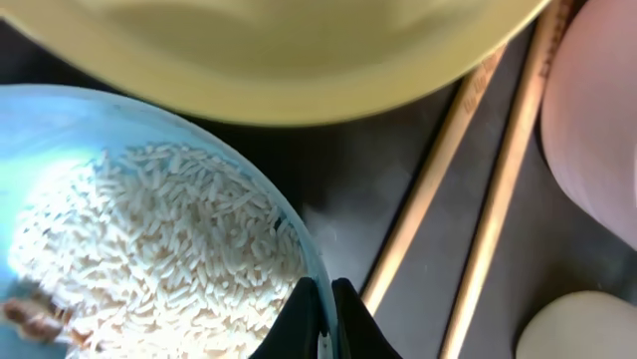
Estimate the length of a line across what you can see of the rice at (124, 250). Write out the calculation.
True size ~ 9.0 cm
Opposite edges: (11, 250), (301, 250)
Apparent size = 301 - 11 = 290 px
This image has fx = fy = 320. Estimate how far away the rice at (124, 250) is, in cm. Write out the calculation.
Distance from the camera = focal length * true size / apparent size = 320 * 9.0 / 290 = 9.9 cm
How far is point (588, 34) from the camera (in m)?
0.097
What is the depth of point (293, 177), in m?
0.114
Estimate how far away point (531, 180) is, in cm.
12.8
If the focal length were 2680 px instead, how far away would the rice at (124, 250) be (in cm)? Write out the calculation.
Distance from the camera = focal length * true size / apparent size = 2680 * 9.0 / 290 = 83.2 cm
